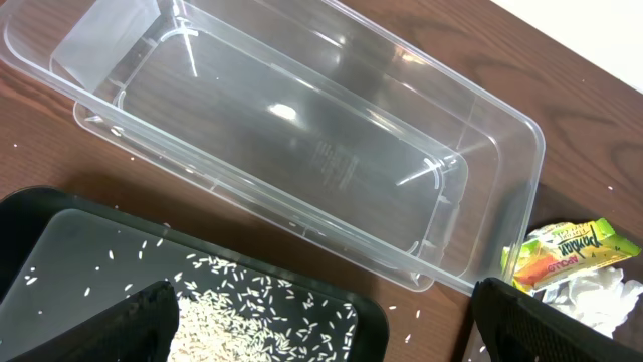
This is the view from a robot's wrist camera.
Which way — left or right — should the gripper slide to line up with the small yellow-green snack wrapper?

Right

To bring the small yellow-green snack wrapper to the black tray located at (30,207), is the motion to the right or to the left in the image?

Left

The black tray located at (30,207) is where the small yellow-green snack wrapper needs to go. Does it have to move closer to the camera or farther from the camera?

Closer

